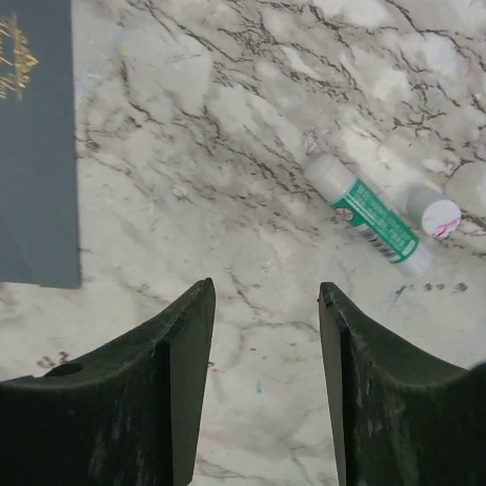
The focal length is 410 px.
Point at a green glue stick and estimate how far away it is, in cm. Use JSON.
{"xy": [345, 191], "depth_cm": 19.1}
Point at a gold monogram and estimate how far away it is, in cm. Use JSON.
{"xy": [6, 73], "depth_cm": 17.8}
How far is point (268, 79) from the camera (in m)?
0.19
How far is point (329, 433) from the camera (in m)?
0.27
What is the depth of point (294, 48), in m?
0.18
